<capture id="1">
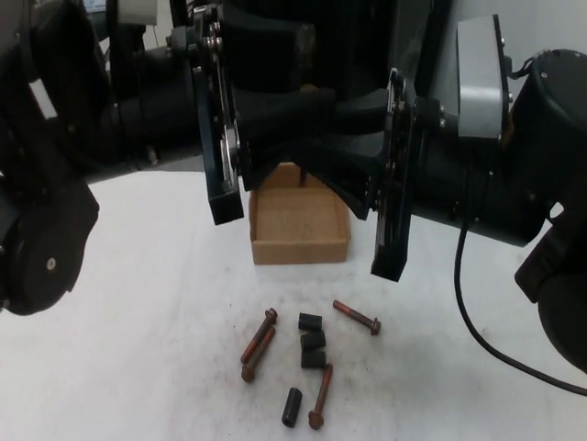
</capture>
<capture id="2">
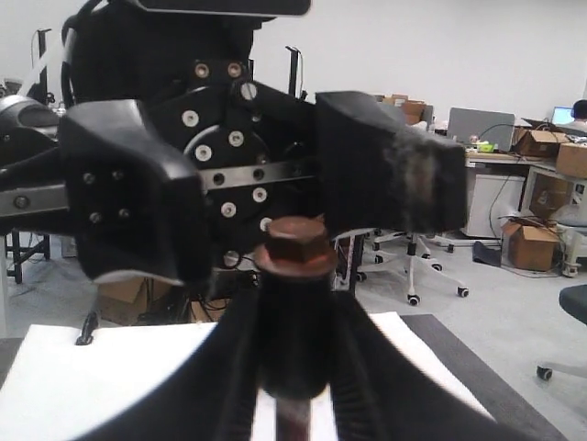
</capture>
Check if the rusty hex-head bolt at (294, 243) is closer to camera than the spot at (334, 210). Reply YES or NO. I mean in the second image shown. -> YES
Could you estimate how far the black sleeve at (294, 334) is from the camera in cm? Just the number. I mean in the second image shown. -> 10.4
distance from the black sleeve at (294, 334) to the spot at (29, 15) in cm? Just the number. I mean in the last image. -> 460.8
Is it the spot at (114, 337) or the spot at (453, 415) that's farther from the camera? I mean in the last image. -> spot at (114, 337)
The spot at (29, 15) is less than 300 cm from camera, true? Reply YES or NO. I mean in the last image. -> NO
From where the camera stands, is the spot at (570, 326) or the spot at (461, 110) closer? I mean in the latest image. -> spot at (570, 326)
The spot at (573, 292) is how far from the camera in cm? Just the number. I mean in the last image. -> 180.9
